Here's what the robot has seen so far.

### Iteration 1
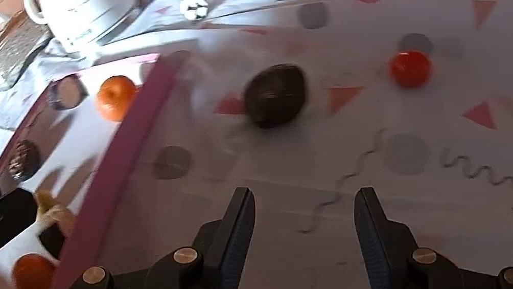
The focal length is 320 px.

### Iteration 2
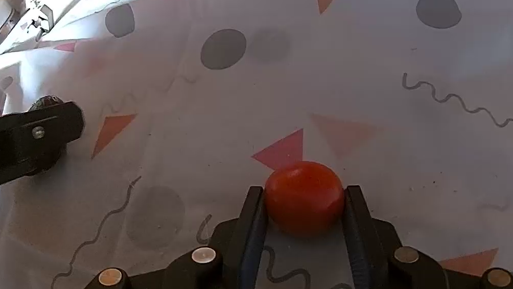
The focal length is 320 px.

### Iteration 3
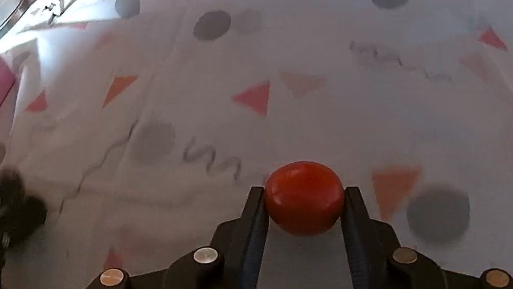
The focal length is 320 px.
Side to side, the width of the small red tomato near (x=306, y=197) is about 1.1 inches.
